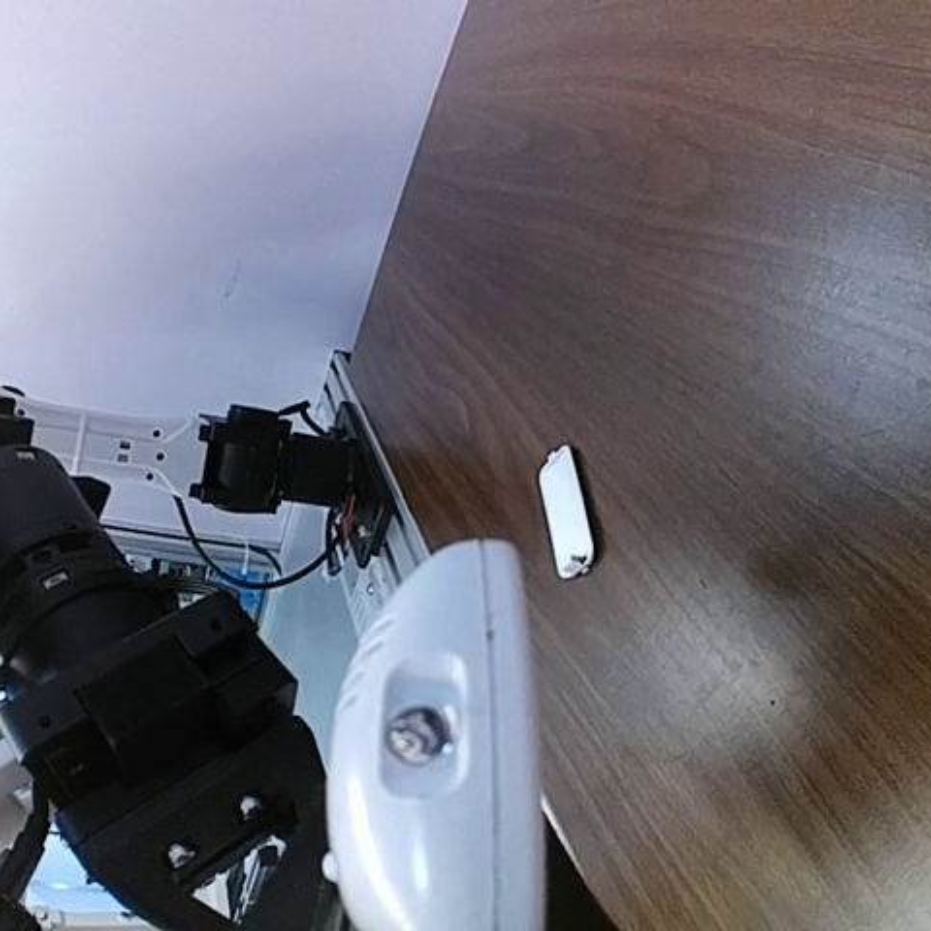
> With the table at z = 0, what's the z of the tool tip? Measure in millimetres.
approx. 138 mm
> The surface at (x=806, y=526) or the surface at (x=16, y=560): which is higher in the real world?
the surface at (x=16, y=560)
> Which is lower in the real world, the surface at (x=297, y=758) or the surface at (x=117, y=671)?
the surface at (x=297, y=758)
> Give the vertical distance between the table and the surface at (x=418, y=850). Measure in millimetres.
approx. 159 mm
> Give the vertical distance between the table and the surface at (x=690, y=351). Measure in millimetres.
approx. 0 mm
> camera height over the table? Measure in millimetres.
approx. 181 mm
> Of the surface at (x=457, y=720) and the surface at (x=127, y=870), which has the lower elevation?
the surface at (x=457, y=720)
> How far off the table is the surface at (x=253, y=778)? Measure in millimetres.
approx. 153 mm
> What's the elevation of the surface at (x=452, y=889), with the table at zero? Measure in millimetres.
approx. 158 mm
